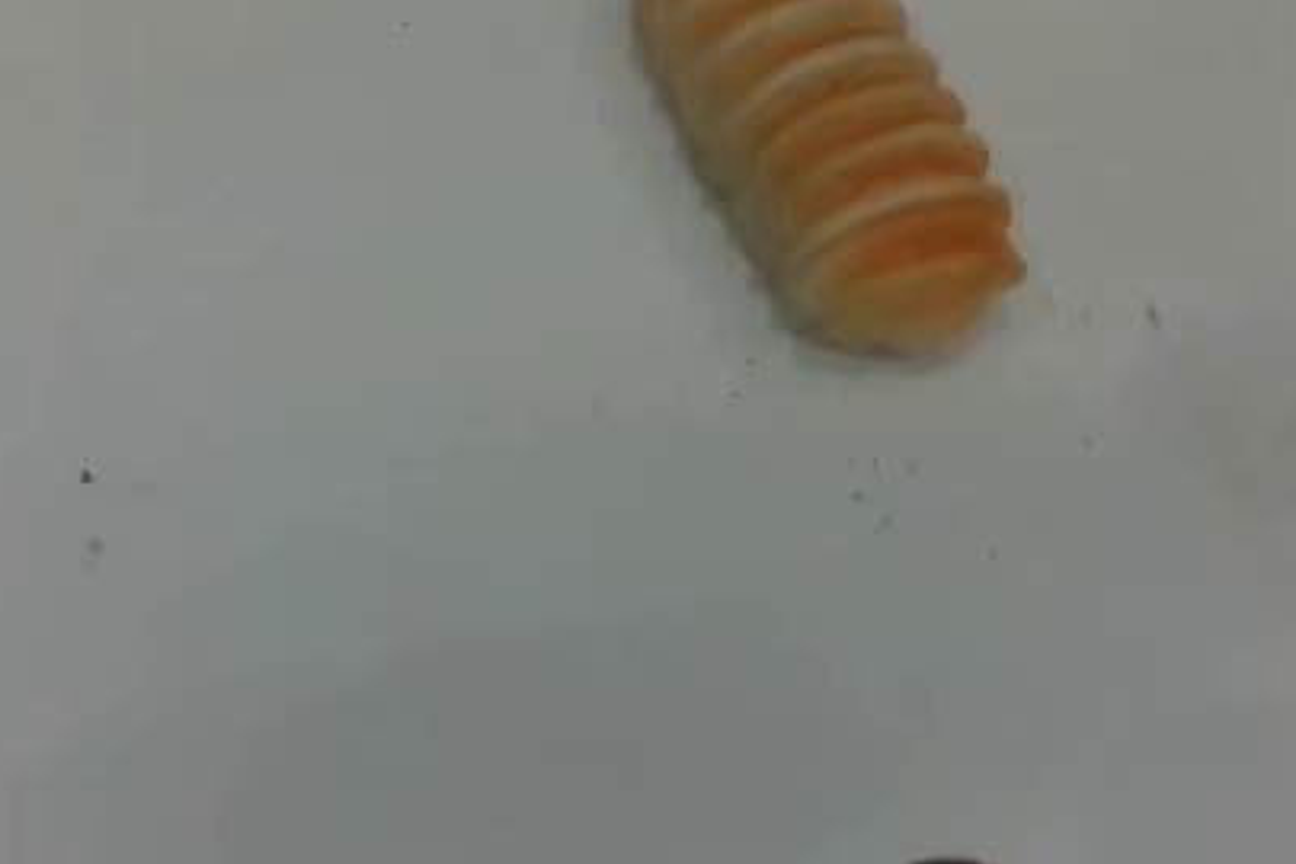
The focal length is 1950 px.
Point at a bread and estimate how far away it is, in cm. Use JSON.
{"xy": [843, 164], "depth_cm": 47.5}
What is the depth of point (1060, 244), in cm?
51.2
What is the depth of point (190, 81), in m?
0.55
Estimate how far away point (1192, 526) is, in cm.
47.2
